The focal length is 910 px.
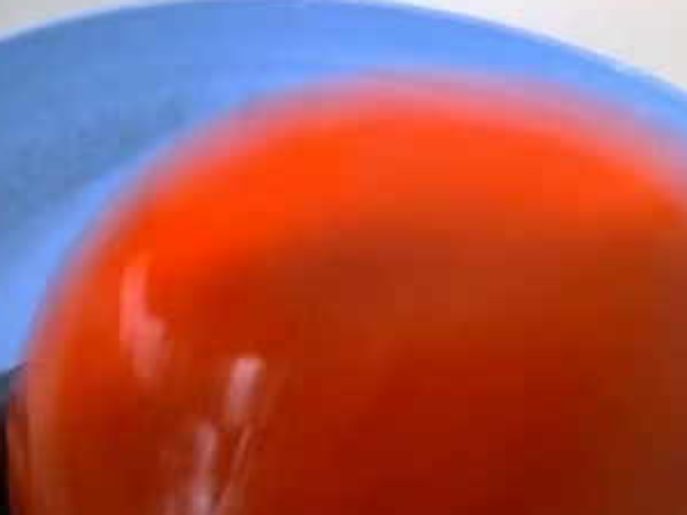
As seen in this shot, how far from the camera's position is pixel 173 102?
0.680ft

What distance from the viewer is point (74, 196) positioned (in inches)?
7.09

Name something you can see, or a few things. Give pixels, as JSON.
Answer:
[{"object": "fruit", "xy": [440, 490]}]

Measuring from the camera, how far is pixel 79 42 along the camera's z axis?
0.199 metres

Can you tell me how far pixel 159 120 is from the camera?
20.3 centimetres

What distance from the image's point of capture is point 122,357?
0.065 meters

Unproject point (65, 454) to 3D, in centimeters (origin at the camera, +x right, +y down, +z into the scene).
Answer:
(-2.0, 1.4, 6.3)

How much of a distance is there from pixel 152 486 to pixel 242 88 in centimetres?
16.5

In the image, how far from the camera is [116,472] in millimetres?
61

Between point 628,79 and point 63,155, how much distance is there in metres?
0.125

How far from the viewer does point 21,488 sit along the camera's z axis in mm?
67

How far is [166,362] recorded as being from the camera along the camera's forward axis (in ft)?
0.208

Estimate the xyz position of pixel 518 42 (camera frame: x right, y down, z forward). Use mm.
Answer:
(39, -49, 217)
